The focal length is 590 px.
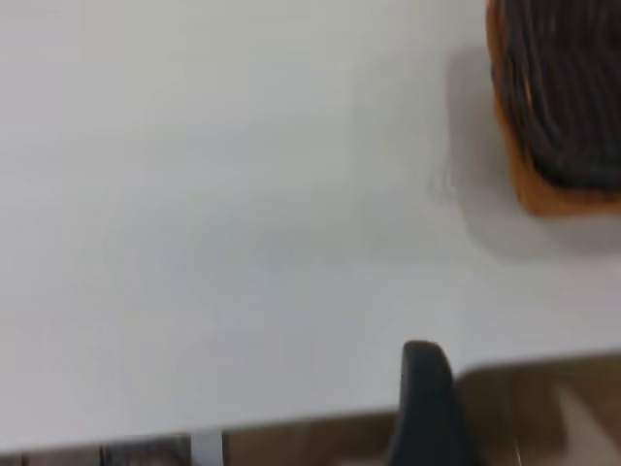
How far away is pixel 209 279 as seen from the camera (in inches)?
19.04

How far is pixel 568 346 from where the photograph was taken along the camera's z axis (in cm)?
47.6

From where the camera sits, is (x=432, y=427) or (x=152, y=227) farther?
(x=152, y=227)

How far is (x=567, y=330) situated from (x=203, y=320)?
291mm

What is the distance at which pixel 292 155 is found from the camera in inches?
20.58

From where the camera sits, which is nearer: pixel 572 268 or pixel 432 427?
pixel 432 427

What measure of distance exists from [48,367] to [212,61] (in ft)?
0.97

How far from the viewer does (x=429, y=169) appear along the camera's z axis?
1.719ft

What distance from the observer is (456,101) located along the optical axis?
54.5 cm

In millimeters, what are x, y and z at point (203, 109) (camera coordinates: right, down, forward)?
(-102, -117, 533)

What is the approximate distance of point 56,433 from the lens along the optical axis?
0.44m

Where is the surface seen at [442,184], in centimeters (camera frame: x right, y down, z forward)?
(11.0, -4.8, 51.9)

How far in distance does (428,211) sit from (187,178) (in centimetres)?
20.9

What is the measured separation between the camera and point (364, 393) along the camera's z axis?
45.7cm

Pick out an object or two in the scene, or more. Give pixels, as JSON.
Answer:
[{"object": "brown basket", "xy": [553, 198]}, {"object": "black basket", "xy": [573, 87]}]

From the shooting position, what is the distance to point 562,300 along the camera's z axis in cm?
49.0

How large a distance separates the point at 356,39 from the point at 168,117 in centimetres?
19.0
